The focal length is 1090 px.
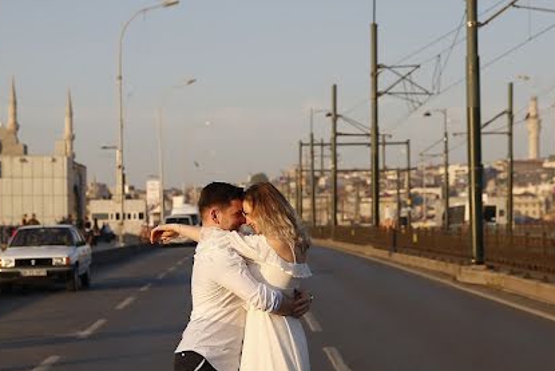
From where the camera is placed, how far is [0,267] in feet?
81.2

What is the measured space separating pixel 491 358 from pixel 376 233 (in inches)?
1655

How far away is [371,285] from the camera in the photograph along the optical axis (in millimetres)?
26988

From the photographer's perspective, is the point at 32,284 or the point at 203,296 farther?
the point at 32,284

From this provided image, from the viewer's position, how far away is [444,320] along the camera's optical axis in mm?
17699

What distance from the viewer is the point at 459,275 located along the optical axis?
29.5 meters

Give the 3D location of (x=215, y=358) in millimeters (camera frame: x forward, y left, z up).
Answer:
(5104, 291, -818)

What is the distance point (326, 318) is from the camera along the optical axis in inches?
700

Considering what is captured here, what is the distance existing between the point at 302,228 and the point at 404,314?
45.6 feet

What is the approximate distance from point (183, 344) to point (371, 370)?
6.71 metres

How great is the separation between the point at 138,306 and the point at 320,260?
2448cm

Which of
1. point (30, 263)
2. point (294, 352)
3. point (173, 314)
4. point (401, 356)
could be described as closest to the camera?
point (294, 352)

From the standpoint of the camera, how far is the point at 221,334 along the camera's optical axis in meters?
5.14

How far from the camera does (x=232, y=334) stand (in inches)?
204

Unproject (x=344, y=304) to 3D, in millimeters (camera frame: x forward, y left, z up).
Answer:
(20657, -1269, -2268)

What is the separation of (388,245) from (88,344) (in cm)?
3713

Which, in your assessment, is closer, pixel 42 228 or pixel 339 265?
pixel 42 228

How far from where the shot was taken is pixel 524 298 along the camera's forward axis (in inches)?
914

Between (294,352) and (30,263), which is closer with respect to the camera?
(294,352)

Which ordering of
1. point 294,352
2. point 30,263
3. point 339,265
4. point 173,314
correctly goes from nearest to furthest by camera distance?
point 294,352
point 173,314
point 30,263
point 339,265

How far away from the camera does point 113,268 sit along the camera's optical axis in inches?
1511

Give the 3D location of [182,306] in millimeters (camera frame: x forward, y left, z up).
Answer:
(20533, 1809, -2294)

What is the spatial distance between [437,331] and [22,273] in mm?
12033
